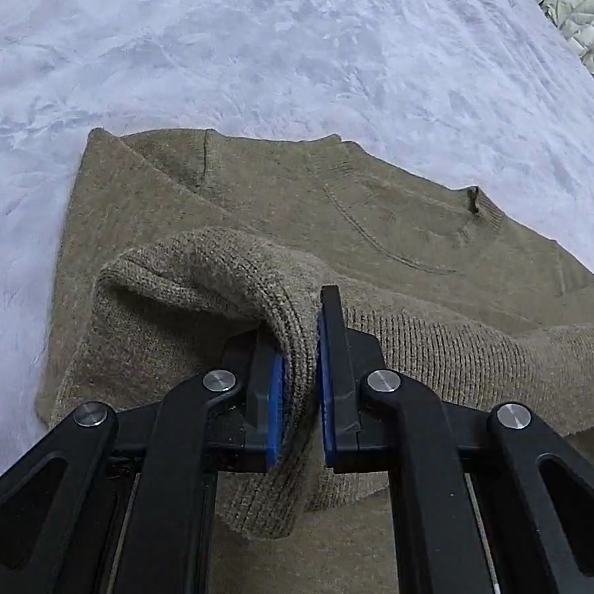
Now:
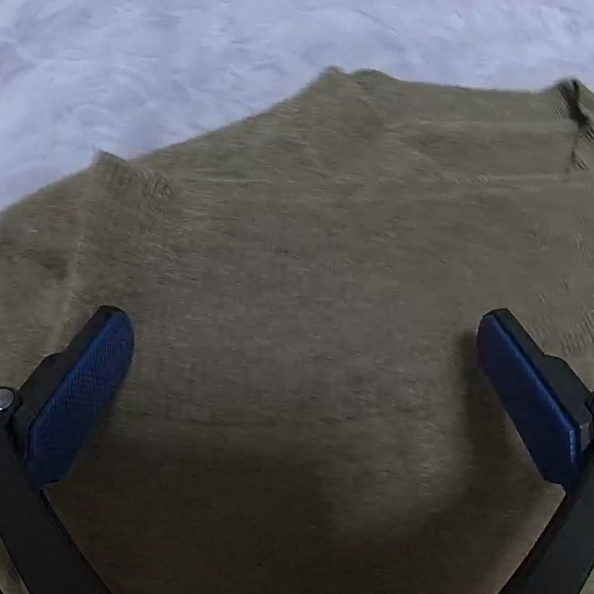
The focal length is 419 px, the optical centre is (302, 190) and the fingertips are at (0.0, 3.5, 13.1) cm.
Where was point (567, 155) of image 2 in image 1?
[457, 226]
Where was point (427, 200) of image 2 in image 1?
[365, 214]
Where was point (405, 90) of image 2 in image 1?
[369, 159]
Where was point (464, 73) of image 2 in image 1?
[407, 164]
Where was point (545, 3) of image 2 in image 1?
[485, 142]
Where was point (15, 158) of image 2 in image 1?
[158, 110]
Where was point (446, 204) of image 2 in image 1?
[374, 220]
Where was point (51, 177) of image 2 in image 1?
[182, 127]
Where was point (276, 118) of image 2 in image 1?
[301, 145]
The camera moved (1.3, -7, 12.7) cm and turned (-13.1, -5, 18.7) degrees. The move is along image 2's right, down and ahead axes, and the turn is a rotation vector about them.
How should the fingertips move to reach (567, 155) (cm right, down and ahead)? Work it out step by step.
Same point in image 1: (457, 226)
Lens distortion: large, but it mostly cancels out here
Without the rotation = (457, 226) rotated by (13.1, 5, -18.7) degrees = (491, 70)
Shift in y = 70 - 155 = -85 px
Pixels from centre = 70 - 190 = -120 px
Depth = (focal length * move down - pixels from centre * move ahead) / shift = (419 * (-7) - (-120) * 12.7) / (-85) = (-2933 - (-1524)) / (-85) = -1409 / (-85) = 16.6 cm
Right of the camera: about 12.3 cm
Down from the camera: about -1.6 cm
From the fingertips = (right, down, depth) - fingertips = (12.3, -1.6, 16.6) - (0.0, 3.5, 13.1) = (12.3, -5.1, 3.5) cm
Between the fingers? no
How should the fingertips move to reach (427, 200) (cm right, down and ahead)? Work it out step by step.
Same point in image 1: (365, 214)
Lens distortion: small
Without the rotation = (365, 214) rotated by (13.1, 5, -18.7) degrees = (393, 90)
Shift in y = 90 - 200 = -110 px
Pixels from centre = 90 - 190 = -100 px
Depth = (focal length * move down - pixels from centre * move ahead) / shift = (419 * (-7) - (-100) * 12.7) / (-110) = (-2933 - (-1270)) / (-110) = -1663 / (-110) = 15.1 cm
Right of the camera = (x - centre x) * depth / focal length = (427 - 302) * 15.1 / 419 = 4.5 cm
Down from the camera = (y - centre y) * depth / focal length = (200 - 190) * 15.1 / 419 = 0.4 cm
From the fingertips = (right, down, depth) - fingertips = (4.5, 0.4, 15.1) - (0.0, 3.5, 13.1) = (4.5, -3.1, 2.0) cm
Between the fingers? no
